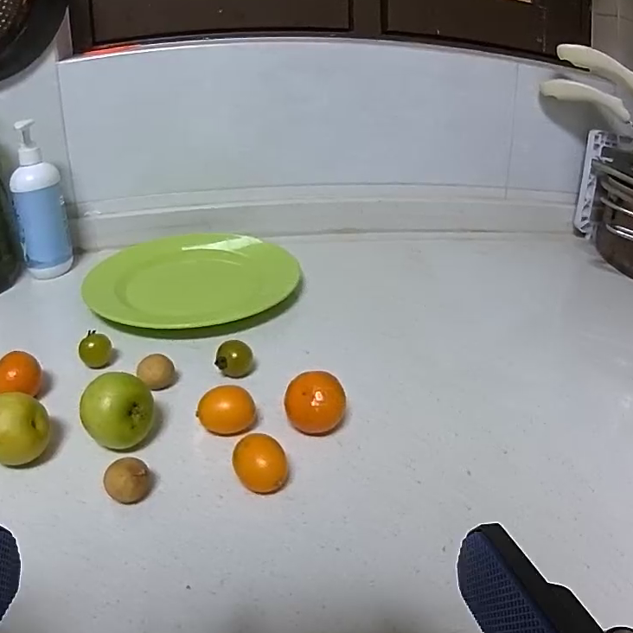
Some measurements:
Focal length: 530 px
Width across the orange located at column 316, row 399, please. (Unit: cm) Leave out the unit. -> 4.0
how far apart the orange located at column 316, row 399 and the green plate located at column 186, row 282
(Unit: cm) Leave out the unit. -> 26.0
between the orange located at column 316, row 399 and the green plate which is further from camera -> green plate
